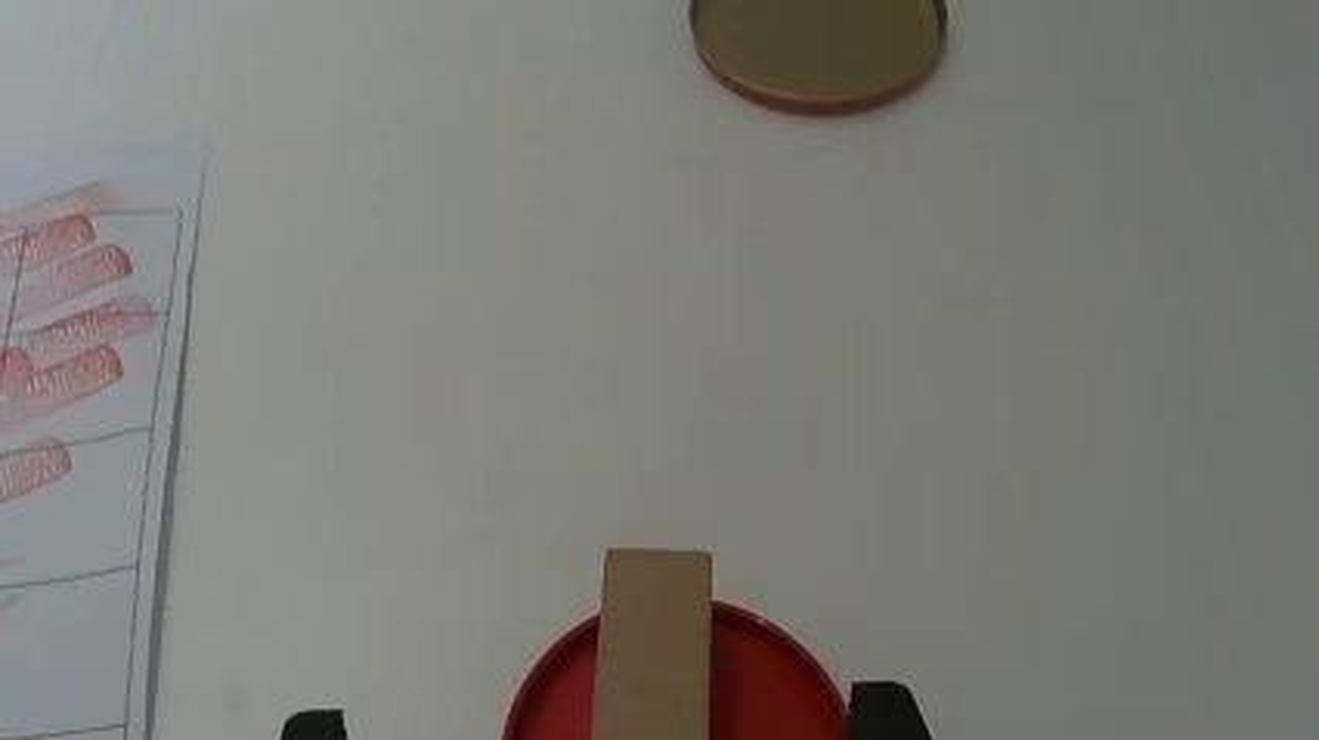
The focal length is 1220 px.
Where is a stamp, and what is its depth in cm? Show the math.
Position in the image: (654, 710)
Edge pixels: (592, 708), (709, 712)
Size in the image = √((709 − 592)² + (712 − 708)²) = 117 px
Real size ≈ 1.9 cm
Distance from the camera = focal length × real size / size in the image = 1220 × 1.9 / 117 = 19.8 cm
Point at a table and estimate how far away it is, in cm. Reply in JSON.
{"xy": [1190, 456], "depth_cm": 24.9}
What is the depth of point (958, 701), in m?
0.226
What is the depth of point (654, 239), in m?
0.288
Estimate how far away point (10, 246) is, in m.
0.300
